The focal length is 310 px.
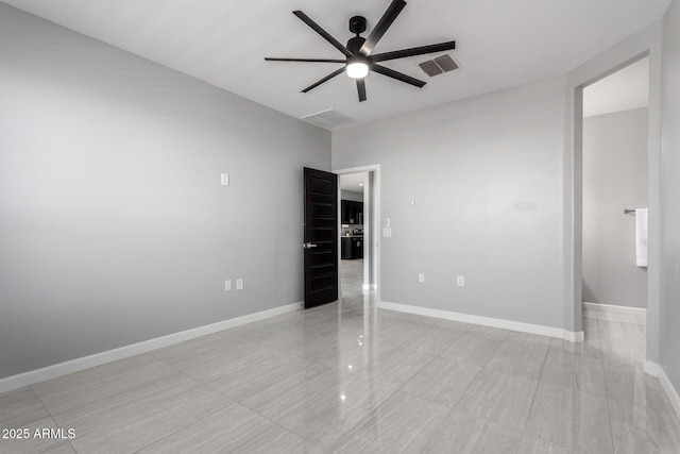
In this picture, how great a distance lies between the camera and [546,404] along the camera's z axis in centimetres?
209

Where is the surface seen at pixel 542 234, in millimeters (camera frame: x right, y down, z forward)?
(2270, 83, 3457)

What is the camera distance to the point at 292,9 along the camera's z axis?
2.33 meters

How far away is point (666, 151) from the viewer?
2240mm

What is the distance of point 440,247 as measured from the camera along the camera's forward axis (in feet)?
13.6

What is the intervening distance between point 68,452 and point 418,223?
3926mm

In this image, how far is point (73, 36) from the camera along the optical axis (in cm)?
261

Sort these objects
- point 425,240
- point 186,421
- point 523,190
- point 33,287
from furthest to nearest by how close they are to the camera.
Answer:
1. point 425,240
2. point 523,190
3. point 33,287
4. point 186,421

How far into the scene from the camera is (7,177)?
7.51 feet

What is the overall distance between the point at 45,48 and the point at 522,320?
17.2 ft

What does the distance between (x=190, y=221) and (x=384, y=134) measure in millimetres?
2977

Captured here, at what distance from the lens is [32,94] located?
2402mm

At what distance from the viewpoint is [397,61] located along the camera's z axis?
9.82 feet

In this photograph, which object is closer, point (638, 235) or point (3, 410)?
point (3, 410)

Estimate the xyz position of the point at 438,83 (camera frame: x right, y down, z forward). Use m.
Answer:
(1.12, -1.63, 3.51)

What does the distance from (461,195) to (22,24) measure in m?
4.47

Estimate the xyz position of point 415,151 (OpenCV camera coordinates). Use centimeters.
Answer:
(108, -107, 438)

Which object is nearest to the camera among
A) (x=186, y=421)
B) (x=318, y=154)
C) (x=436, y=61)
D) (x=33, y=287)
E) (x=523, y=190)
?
(x=186, y=421)

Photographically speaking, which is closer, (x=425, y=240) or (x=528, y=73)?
(x=528, y=73)

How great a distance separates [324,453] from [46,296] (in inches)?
98.3

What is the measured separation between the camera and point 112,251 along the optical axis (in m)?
2.80

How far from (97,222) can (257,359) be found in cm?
187

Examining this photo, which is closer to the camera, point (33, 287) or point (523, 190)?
point (33, 287)
